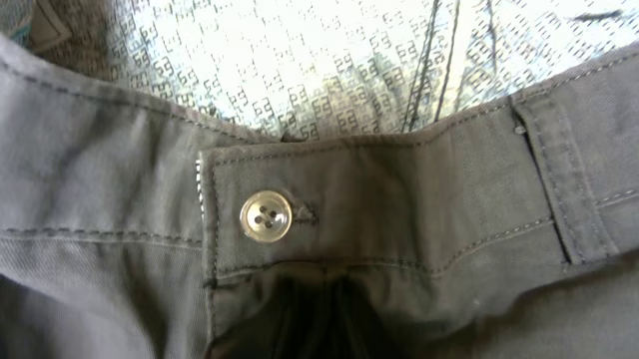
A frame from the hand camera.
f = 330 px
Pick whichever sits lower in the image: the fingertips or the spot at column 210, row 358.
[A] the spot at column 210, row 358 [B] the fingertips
A
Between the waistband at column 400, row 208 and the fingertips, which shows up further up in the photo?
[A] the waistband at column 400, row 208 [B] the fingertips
A
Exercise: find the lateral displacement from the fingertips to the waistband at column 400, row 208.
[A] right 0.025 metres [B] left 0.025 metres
A
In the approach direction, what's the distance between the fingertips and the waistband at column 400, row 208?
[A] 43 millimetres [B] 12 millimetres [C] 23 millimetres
B
